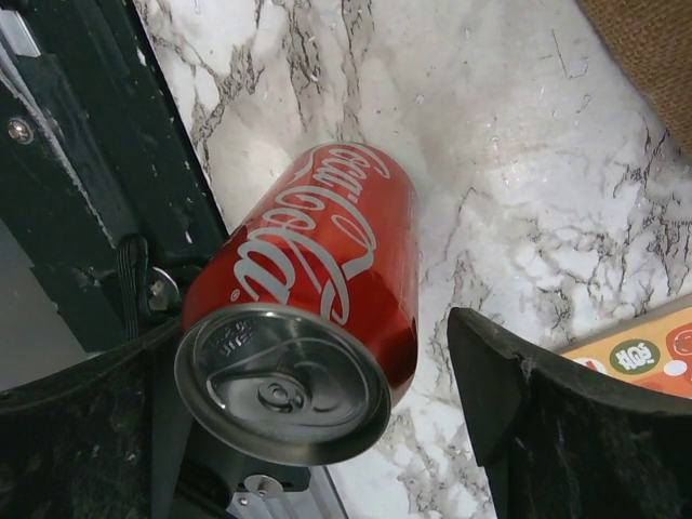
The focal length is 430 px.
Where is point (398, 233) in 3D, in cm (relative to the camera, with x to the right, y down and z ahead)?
(1.5, -0.9, 13.0)

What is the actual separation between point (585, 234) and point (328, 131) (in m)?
0.124

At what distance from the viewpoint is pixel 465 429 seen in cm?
26.7

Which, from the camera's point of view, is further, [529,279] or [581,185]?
[529,279]

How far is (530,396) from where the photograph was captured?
0.086 metres

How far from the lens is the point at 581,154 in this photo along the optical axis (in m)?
0.173

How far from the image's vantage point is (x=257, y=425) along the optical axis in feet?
0.343

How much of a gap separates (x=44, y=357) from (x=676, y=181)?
372 millimetres

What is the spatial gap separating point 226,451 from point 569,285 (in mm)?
194

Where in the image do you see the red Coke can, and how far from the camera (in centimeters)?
[323,249], 10.2 centimeters

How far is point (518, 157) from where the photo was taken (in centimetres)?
17.7

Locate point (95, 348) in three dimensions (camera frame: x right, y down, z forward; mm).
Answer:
(-164, 57, 273)

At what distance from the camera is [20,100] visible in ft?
0.636

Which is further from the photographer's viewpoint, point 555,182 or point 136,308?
point 136,308

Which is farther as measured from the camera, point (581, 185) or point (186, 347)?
point (581, 185)

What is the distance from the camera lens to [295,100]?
17.9 centimetres

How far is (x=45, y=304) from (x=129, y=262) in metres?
0.079

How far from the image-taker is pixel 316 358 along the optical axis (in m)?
0.093
